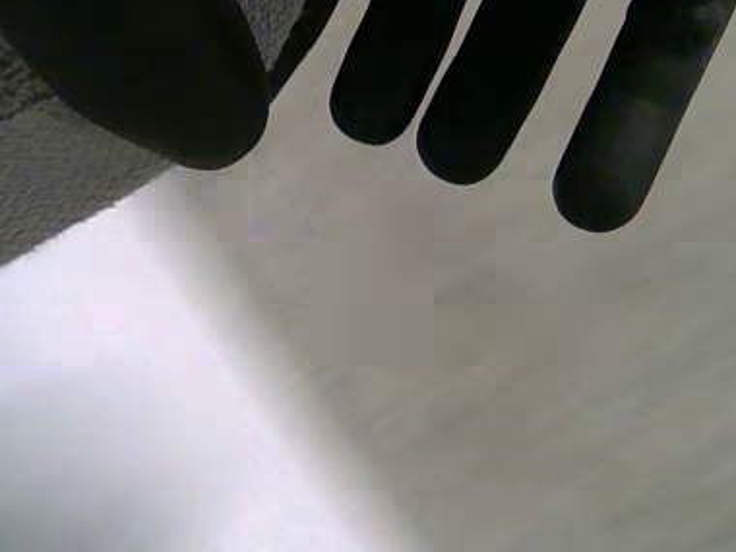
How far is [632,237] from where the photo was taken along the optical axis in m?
0.492

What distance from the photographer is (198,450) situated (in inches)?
17.82

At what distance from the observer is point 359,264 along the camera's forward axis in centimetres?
54.3

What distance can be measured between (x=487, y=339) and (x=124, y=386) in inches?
9.42

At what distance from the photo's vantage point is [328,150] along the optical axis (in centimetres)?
53.4

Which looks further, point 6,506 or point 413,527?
point 413,527

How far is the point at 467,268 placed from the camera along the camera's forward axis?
0.525 metres

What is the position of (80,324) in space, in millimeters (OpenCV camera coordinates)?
(-159, 26, 425)

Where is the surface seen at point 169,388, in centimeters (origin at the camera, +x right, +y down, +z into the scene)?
(-11.8, 6.6, 46.0)

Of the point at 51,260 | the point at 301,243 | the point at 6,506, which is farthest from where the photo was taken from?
the point at 301,243

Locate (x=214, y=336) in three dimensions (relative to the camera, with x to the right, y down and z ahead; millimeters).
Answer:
(-104, 40, 524)

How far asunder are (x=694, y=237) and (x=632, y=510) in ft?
0.618

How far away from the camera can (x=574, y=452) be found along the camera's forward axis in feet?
1.734

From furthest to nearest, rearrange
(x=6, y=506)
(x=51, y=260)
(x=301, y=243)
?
(x=301, y=243) → (x=51, y=260) → (x=6, y=506)

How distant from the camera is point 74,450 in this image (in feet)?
1.230

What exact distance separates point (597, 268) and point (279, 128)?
239mm

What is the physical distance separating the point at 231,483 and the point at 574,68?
0.335 m

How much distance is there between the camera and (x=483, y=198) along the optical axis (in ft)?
1.685

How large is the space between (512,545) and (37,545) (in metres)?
0.333

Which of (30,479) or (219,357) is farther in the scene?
(219,357)

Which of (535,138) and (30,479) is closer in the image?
(30,479)

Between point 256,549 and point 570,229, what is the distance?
275 mm

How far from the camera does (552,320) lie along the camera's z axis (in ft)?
1.693
